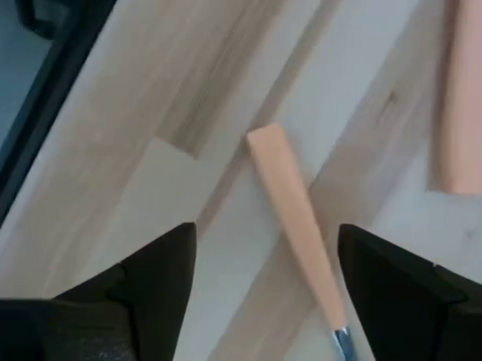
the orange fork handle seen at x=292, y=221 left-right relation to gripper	Right
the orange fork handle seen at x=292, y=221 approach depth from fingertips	5.5 centimeters
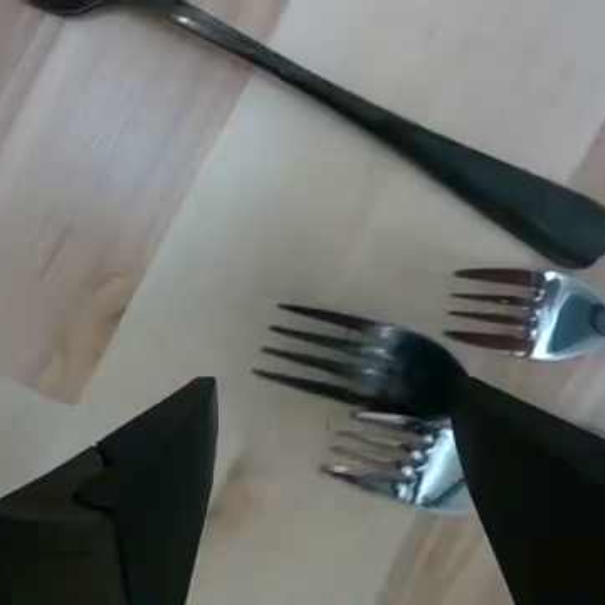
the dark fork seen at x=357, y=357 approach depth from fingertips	3.4 centimeters
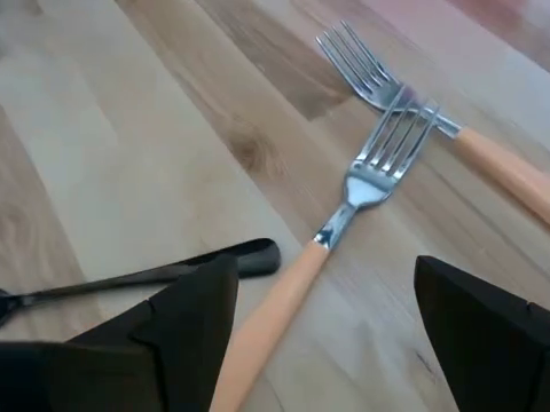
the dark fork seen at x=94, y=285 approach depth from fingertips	4.3 centimeters
